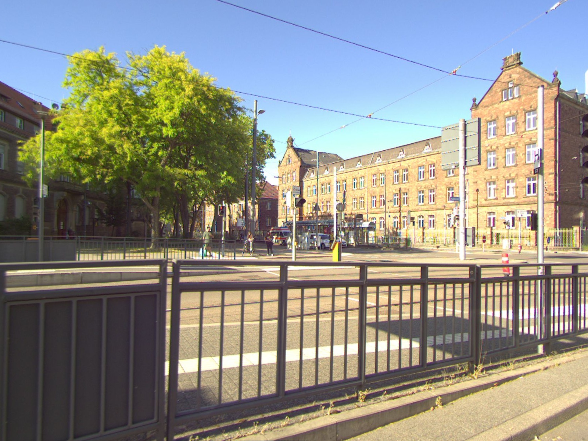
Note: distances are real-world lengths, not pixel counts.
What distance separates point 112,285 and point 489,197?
4970 centimetres

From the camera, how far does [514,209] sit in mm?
42721

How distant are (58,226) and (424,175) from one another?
172 feet

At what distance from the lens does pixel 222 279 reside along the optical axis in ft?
34.6

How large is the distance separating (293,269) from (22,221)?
95.1 feet

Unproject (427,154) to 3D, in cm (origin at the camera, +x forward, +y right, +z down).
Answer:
(5773, 2079, -998)

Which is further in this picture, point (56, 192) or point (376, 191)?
point (376, 191)

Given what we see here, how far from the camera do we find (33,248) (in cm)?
1085

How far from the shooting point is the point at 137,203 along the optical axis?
63.4m

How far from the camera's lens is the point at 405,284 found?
995 centimetres

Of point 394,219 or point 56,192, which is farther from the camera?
point 394,219

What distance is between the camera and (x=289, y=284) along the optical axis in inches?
381

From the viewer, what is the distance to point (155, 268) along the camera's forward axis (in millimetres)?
10735

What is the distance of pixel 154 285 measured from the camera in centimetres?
909

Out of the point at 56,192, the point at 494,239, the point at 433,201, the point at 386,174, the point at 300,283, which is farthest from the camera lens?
the point at 386,174

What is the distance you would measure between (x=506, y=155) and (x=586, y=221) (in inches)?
492

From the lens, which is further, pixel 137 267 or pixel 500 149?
pixel 500 149

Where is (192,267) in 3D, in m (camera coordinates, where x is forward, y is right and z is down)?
(11.66, -3.32, 1.49)

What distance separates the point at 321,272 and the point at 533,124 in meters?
8.77

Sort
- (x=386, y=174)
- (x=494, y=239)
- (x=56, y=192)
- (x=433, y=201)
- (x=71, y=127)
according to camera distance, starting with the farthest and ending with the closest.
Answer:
(x=386, y=174) > (x=433, y=201) > (x=494, y=239) > (x=56, y=192) > (x=71, y=127)

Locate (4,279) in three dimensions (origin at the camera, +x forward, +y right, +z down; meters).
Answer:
(8.58, -7.14, 1.39)

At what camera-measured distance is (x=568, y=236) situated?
4118cm

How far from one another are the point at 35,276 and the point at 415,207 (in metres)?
56.7
